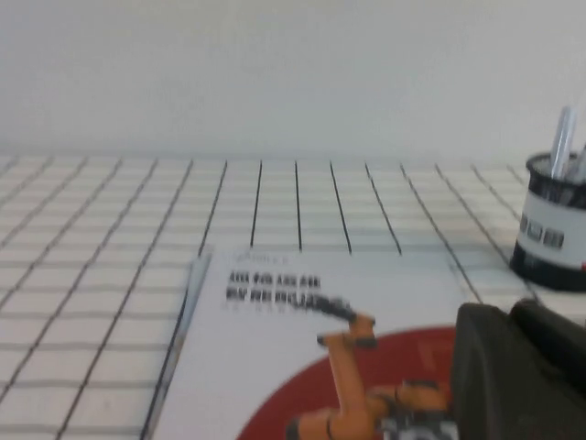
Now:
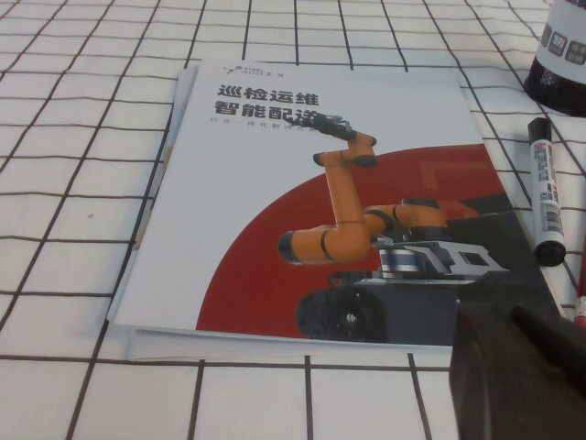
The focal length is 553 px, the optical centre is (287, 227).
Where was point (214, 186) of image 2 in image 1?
[224, 371]
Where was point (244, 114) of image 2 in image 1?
[252, 298]
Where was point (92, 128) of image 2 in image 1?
[112, 317]
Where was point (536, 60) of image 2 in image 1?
[517, 243]
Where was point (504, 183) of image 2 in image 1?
hidden
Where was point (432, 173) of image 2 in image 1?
[430, 353]
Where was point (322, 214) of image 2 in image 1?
[325, 395]
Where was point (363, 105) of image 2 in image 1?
[362, 286]
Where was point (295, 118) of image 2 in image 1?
[299, 301]
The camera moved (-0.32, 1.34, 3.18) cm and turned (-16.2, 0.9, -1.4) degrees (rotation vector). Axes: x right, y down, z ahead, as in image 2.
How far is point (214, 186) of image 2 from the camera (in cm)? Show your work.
Same point in image 1: (224, 371)
Lens distortion: small
Without the rotation = (224, 371) rotated by (16.2, -0.9, 1.4) degrees = (216, 210)
Disparity in y = 210 - 186 = 24 px
Pixels from centre = 210 - 227 = -17 px
Depth = (focal length * move down - pixels from centre * move ahead) / disparity = (553 * 1.34 - (-17) * 3.18) / 24 = (741.02 - (-54.06)) / 24 = 795.08 / 24 = 33.1 cm
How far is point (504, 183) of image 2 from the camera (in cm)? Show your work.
Same point in image 1: hidden, so can't triangulate
Depth by eye ≈ 36.2 cm
